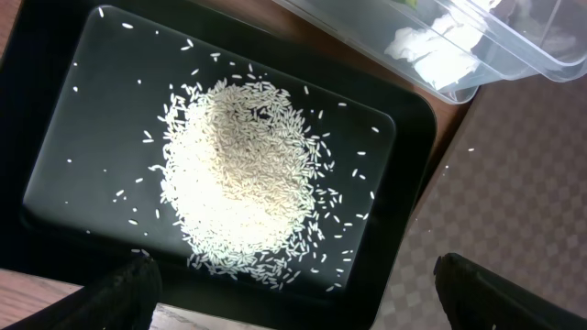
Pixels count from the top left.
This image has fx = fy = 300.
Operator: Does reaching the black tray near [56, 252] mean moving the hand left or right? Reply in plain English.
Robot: The black tray near [56, 252]? left.
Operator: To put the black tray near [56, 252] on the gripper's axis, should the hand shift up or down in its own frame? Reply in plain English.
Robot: The gripper should go down.
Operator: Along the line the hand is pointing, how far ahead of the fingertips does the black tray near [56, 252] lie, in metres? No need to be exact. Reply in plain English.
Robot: Around 0.08m to go.
